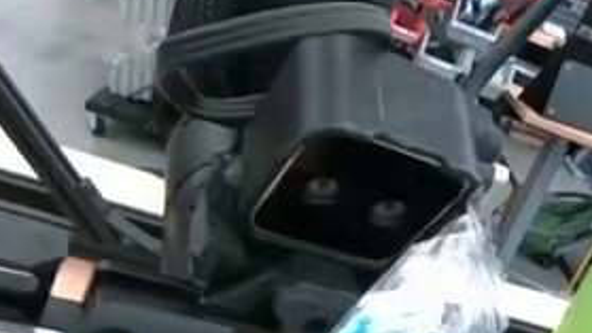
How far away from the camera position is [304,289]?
0.176 metres

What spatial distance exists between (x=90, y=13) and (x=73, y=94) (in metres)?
1.133

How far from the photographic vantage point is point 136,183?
2.304 ft

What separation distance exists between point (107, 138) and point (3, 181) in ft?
6.982

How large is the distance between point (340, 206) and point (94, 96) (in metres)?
2.669

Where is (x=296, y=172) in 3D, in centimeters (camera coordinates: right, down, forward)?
(0.1, 0.2, 16.0)

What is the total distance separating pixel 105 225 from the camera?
57.2 cm

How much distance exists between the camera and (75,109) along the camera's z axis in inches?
110.99

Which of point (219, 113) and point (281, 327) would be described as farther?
point (219, 113)

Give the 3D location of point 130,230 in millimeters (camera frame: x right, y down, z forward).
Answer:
(-133, 54, 583)

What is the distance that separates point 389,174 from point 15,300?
86 mm

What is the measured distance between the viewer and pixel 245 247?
179 millimetres

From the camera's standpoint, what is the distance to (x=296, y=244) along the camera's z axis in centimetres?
17.8

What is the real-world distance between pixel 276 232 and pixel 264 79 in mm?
55

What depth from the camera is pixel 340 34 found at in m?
0.177

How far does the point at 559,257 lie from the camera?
2.908 metres

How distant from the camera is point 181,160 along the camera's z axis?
23.7 centimetres

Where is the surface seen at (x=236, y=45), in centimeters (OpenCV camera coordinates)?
(-1.6, -3.5, 20.9)

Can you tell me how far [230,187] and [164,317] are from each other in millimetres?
55
